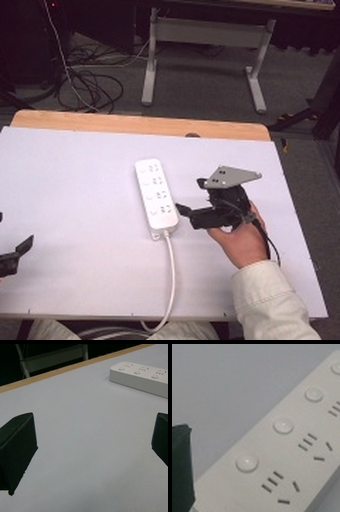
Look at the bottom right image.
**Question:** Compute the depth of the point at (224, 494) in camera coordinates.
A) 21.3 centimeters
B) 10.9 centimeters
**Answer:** A

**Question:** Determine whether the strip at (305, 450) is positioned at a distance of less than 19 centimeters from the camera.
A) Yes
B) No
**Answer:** B

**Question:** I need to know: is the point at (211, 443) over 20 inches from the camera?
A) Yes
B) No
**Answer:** B

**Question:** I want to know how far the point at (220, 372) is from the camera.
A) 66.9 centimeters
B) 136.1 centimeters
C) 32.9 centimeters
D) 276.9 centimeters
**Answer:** C

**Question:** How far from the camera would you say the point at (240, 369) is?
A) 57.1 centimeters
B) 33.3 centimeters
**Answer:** B

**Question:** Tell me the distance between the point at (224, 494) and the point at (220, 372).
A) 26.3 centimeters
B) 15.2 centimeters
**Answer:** B

